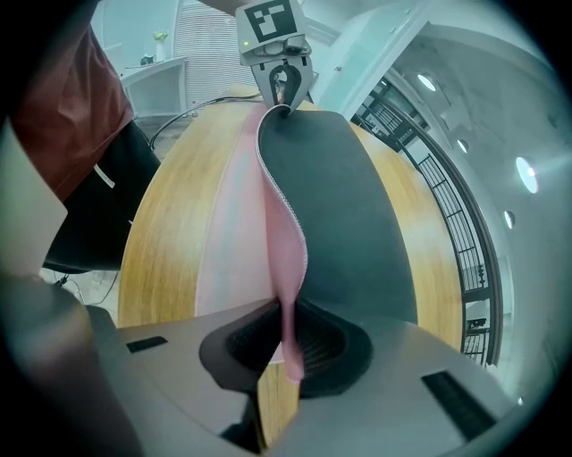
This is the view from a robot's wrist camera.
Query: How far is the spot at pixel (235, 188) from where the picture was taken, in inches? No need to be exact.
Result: Approx. 5 in
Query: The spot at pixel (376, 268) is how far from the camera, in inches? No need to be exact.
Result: Approx. 6 in
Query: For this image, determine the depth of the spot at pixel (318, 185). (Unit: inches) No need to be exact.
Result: Approx. 6 in
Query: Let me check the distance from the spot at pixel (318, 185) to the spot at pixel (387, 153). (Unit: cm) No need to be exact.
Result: Approx. 51 cm
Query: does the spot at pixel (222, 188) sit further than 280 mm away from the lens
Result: No
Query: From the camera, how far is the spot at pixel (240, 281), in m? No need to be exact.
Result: Approx. 0.11 m
